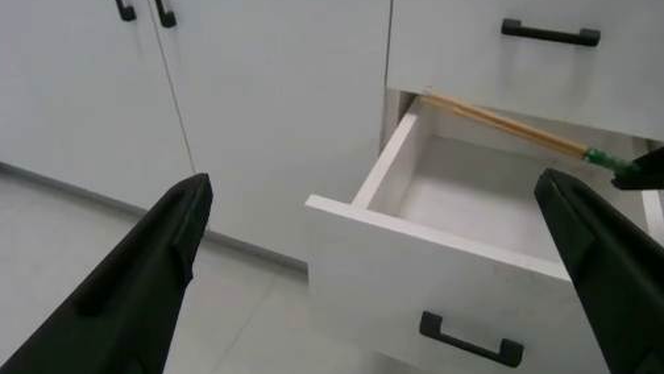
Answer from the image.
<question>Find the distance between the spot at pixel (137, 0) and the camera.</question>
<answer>695 millimeters</answer>
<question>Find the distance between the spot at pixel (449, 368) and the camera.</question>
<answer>471 millimeters</answer>
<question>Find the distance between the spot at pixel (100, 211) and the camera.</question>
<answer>1138 millimeters</answer>
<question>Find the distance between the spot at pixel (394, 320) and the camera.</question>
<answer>465 millimeters</answer>
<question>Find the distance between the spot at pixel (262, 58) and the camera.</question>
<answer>664 millimeters</answer>
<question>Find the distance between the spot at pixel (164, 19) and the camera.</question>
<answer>673 millimeters</answer>
